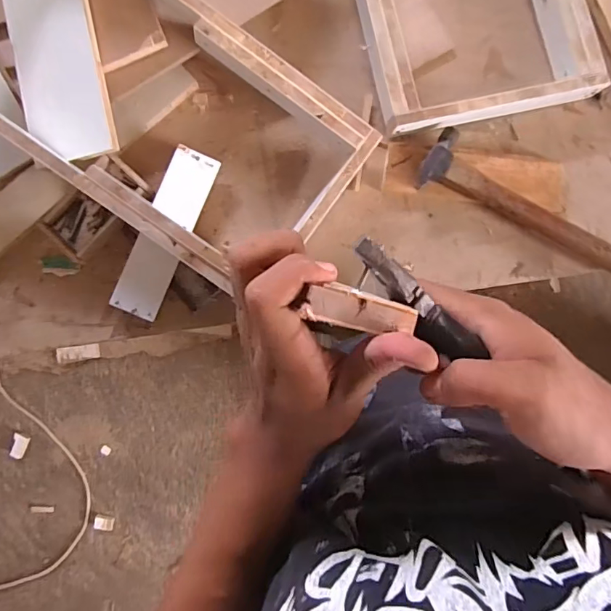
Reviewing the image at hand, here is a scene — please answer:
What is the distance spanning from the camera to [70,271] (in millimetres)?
649

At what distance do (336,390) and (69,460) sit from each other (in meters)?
1.322

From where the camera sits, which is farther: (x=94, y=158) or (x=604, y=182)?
(x=604, y=182)

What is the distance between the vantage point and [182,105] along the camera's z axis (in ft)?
2.121

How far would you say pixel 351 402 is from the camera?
0.922 ft

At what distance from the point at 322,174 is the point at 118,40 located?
330mm

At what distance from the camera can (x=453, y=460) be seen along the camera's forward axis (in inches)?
14.25

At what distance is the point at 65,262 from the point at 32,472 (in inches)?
38.27

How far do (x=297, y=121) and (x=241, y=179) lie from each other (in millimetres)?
113

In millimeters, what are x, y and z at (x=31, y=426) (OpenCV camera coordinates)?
(-784, 335, 1342)

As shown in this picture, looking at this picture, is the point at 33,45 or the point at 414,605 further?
the point at 33,45

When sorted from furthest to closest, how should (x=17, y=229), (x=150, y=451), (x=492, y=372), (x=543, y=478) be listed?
(x=150, y=451) → (x=17, y=229) → (x=543, y=478) → (x=492, y=372)

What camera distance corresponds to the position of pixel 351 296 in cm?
25.2

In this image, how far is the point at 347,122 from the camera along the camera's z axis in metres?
0.593

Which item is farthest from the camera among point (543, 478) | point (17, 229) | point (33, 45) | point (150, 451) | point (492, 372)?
point (150, 451)

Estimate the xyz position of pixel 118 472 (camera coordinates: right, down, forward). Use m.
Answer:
(-0.530, 0.454, 1.361)

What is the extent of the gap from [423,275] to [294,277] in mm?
448

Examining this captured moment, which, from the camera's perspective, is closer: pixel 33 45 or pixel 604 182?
pixel 33 45

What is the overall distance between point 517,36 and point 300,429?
0.645 metres

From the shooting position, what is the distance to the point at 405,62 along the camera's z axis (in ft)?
1.989

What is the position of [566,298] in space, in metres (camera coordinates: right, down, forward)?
(0.690, -0.034, 1.388)

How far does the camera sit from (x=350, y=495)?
1.180 feet

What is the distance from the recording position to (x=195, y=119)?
658 millimetres
